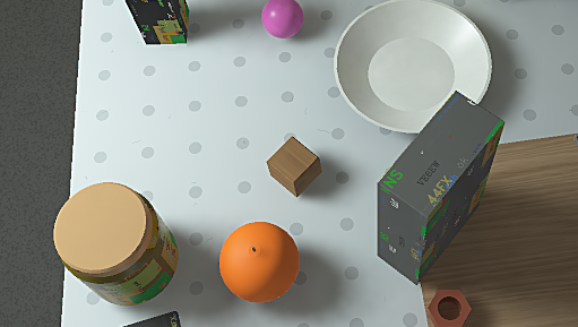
Which would the camera see as farther away: the point at <102, 10> or the box near <436, 186>?
(A) the point at <102, 10>
(B) the box near <436, 186>
A
Looking at this photo, what's the depth of the nut near <455, 299>?
(A) 34.9 cm
(B) 67.3 cm
B
Along the viewing direction, how far away is the point at <429, 32>?
(A) 79.4 cm
(B) 44.3 cm
A
Does the point at <386, 259> lie beyond 40 cm of the camera?
(A) Yes
(B) No
A
